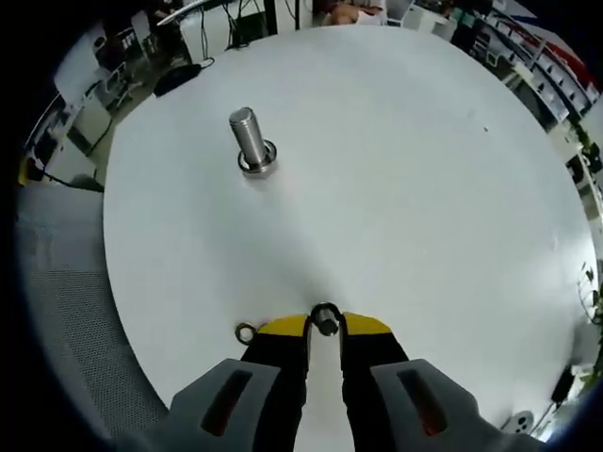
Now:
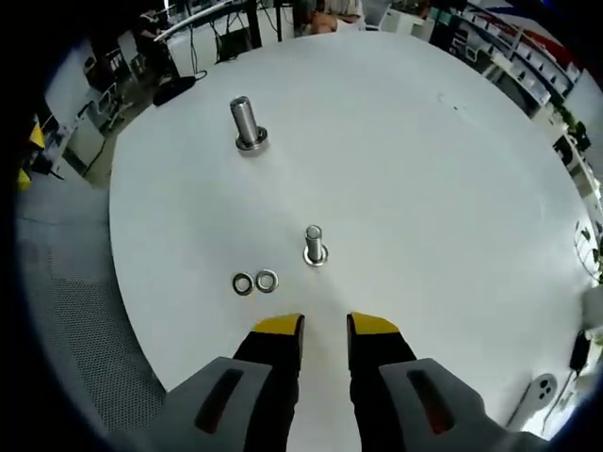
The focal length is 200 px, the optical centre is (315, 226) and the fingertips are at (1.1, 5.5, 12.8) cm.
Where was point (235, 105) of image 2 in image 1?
[236, 122]
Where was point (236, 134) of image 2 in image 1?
[239, 151]
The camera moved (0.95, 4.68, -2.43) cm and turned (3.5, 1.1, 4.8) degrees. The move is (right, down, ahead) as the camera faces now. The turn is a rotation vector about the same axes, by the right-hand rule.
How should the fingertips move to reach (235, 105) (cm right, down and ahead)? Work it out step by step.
In image 1: (236, 122)
Lens distortion: too large to triangulate
Estimated depth ≈ 14.2 cm
Right of the camera ≈ -7.1 cm
Down from the camera ≈ -10.6 cm
Offset = (right, down, depth) − fingertips = (-7.1, -10.6, 14.2) − (1.1, 5.5, 12.8) = (-8.2, -16.1, 1.4) cm
Between the fingers? no
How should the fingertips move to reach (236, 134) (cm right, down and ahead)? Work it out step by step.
In image 1: (239, 151)
Lens distortion: too large to triangulate
Estimated depth ≈ 21.4 cm
Right of the camera ≈ -9.8 cm
Down from the camera ≈ -11.4 cm
Offset = (right, down, depth) − fingertips = (-9.8, -11.4, 21.4) − (1.1, 5.5, 12.8) = (-10.9, -16.9, 8.6) cm
Between the fingers? no
